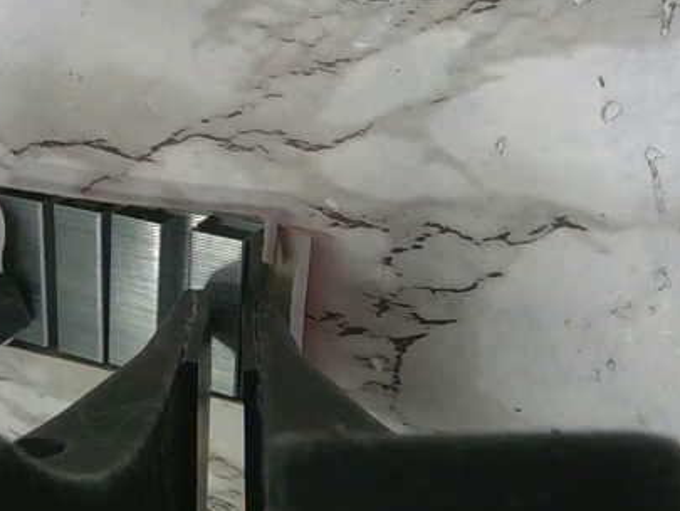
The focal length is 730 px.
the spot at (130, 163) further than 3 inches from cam Yes.
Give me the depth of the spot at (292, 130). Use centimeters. 14.3 centimeters.
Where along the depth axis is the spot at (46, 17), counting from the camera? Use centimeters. 14.9 centimeters.
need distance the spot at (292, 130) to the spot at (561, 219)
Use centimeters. 5.3 centimeters.
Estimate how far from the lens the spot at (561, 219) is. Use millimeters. 136 millimeters.
